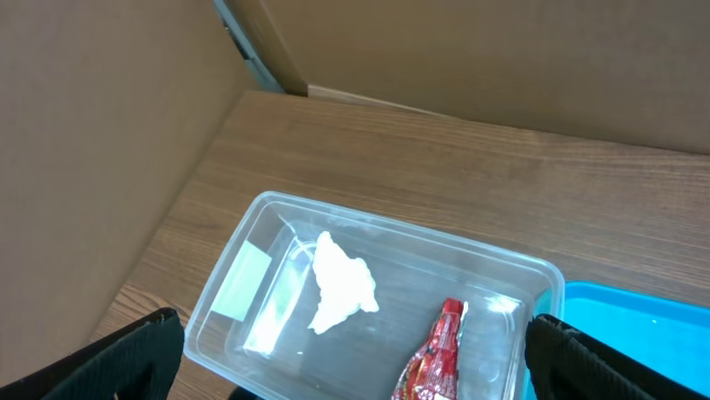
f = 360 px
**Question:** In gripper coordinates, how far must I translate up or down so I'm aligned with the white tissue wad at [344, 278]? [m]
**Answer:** down: 0.176 meters

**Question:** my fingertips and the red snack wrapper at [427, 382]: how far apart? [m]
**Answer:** 0.294 meters

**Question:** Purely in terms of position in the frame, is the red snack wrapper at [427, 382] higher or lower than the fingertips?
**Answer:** lower

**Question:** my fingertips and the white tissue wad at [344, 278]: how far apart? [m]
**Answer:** 0.303 meters

